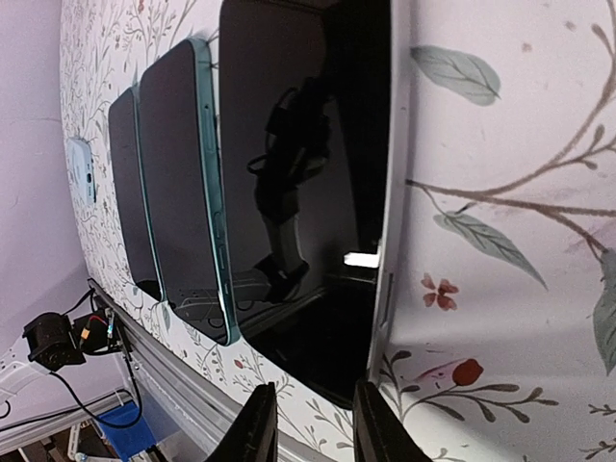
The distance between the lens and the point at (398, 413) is 0.099 meters.
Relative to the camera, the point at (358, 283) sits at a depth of 0.091 meters.
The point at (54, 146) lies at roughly 0.554 meters from the camera.
